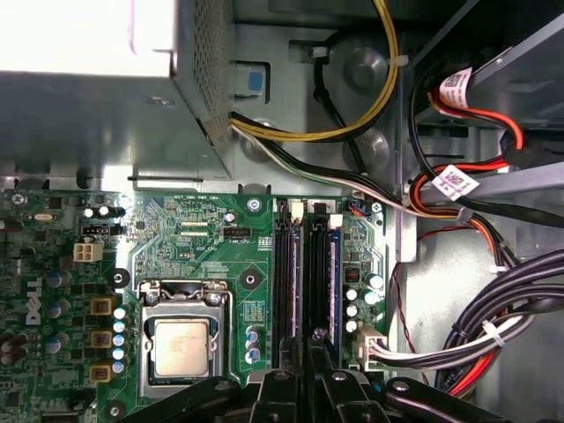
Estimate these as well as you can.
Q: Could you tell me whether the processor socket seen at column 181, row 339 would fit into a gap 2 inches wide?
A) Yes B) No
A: A) Yes
